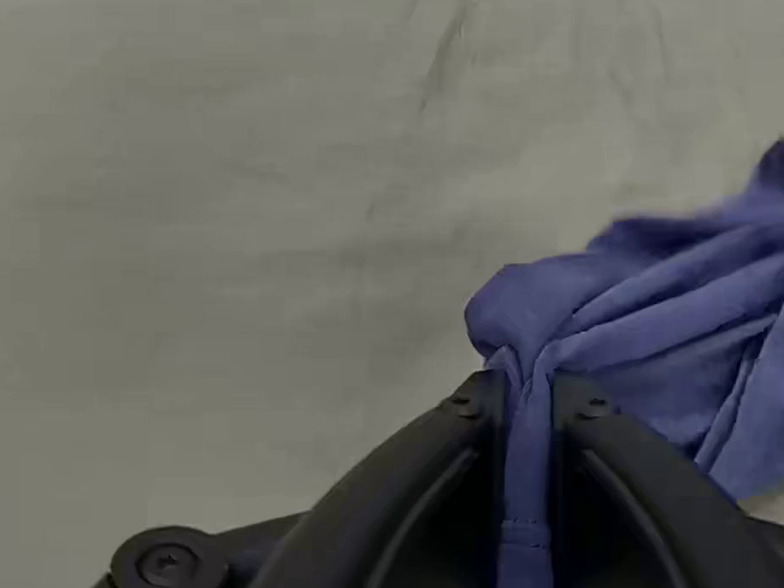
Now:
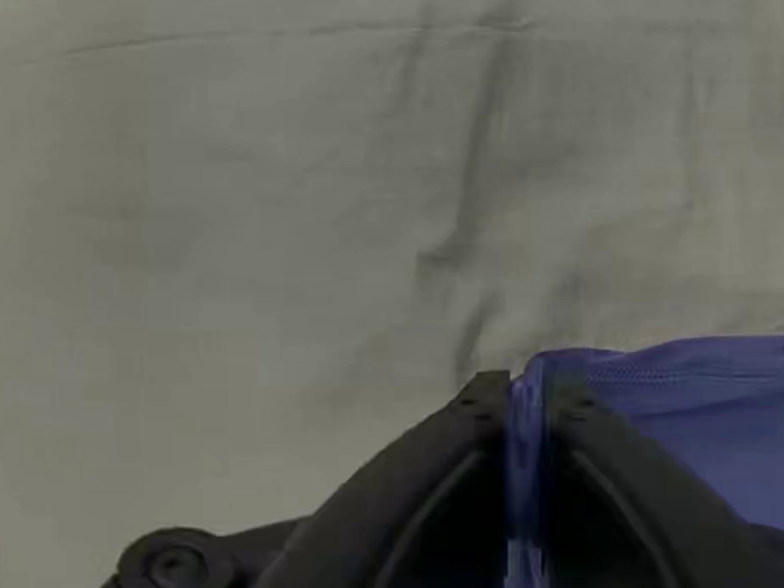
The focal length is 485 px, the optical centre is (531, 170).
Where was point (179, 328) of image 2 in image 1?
[241, 121]
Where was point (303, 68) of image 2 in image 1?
[346, 15]
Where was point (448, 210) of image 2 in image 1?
[436, 71]
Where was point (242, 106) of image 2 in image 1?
[305, 28]
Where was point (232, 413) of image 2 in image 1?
[271, 162]
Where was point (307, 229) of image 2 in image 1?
[345, 76]
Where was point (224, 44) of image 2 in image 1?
[292, 4]
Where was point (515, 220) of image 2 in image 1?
[477, 77]
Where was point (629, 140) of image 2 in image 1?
[547, 52]
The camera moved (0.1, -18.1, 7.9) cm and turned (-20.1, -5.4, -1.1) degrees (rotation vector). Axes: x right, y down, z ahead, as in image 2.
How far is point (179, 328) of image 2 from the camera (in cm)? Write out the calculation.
Same point in image 1: (241, 121)
Lens distortion: too large to triangulate
Depth ≈ 15.7 cm
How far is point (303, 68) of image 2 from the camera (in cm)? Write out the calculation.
Same point in image 1: (346, 15)
Lens distortion: too large to triangulate
Depth ≈ 20.7 cm
